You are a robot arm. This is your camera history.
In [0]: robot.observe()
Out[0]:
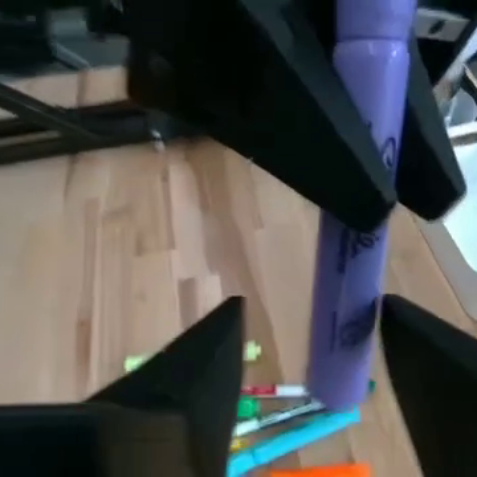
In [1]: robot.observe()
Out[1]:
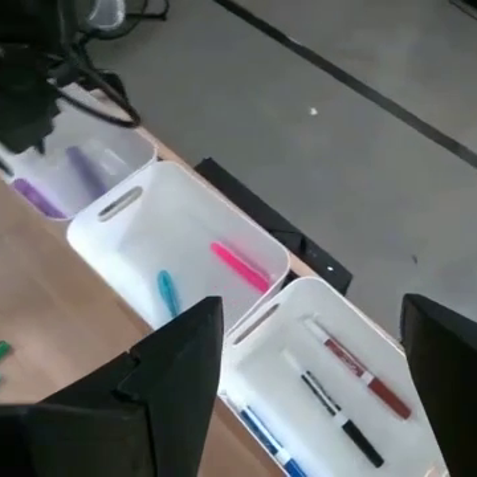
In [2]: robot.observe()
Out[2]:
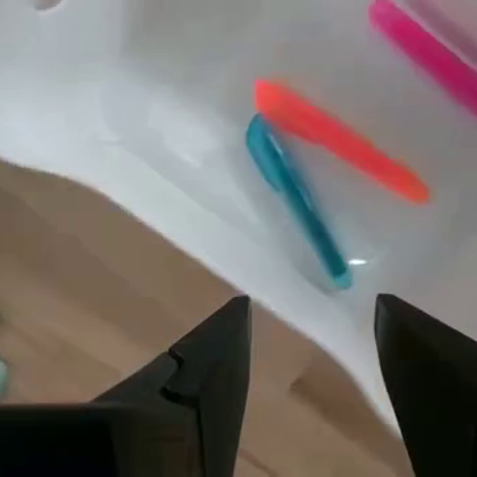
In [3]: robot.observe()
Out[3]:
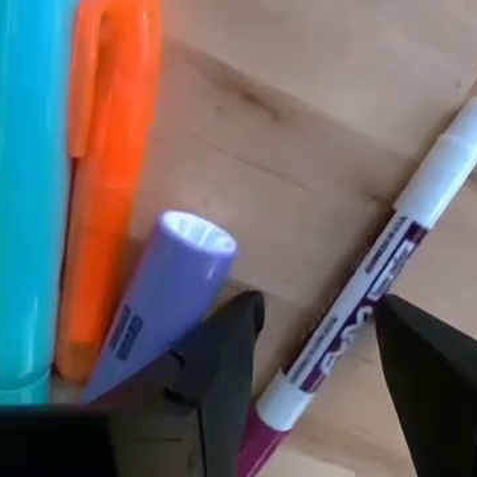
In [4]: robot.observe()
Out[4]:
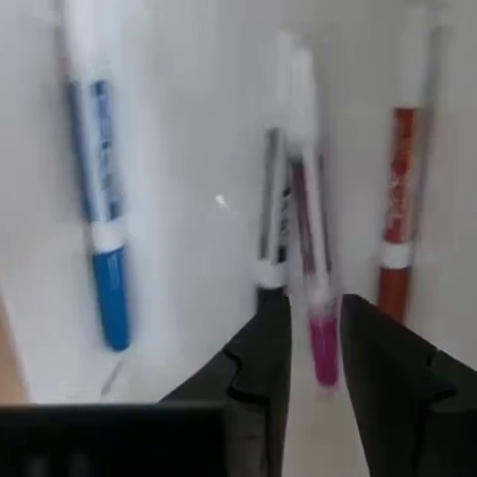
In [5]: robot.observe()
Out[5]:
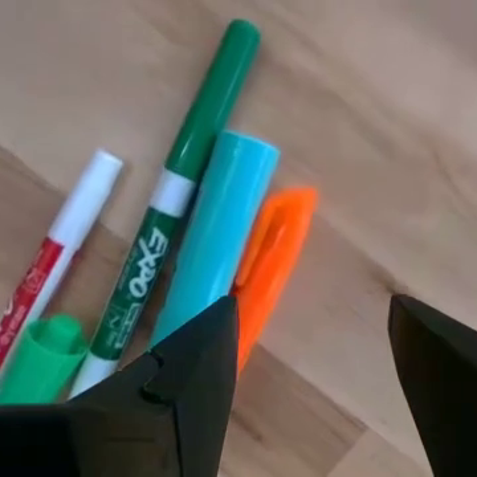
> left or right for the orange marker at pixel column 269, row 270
Looks like left.
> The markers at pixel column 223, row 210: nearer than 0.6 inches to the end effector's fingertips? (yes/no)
No
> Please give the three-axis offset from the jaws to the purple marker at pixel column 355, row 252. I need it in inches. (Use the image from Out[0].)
It's 0.3 inches to the right, 0.7 inches up and 0.2 inches back.
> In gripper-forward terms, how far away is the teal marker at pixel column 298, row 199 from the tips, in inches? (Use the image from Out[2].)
3.6 inches along the approach axis.
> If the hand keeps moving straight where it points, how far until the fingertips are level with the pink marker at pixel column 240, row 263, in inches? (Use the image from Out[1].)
Roughly 13.8 inches.
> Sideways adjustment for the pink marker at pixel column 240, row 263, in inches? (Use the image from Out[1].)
Roughly 2.0 inches to the left.
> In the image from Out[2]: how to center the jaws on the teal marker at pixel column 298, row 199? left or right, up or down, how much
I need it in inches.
Go 0.0 inches to the left and 0.2 inches up.
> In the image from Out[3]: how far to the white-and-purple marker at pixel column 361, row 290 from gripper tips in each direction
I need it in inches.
Should be 0.3 inches to the right, 0.5 inches up and 0.5 inches back.
